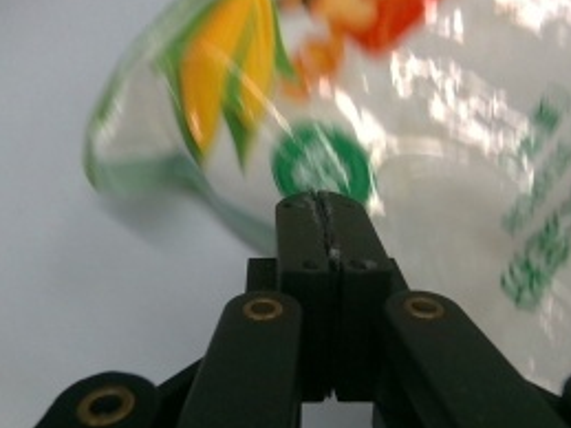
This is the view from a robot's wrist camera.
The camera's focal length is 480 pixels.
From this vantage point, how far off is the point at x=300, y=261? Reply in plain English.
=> Depth: 8.3cm.
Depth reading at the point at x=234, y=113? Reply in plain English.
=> Roughly 16.0cm.
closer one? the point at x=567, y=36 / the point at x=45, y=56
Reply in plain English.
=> The closer one is the point at x=567, y=36.
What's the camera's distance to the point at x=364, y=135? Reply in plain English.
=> It's about 16.2cm away.
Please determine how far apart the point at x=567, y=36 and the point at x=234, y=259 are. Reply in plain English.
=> 13.9cm
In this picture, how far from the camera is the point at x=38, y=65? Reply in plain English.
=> It's 20.2cm away.
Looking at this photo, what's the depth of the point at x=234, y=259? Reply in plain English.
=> Estimated at 15.1cm.
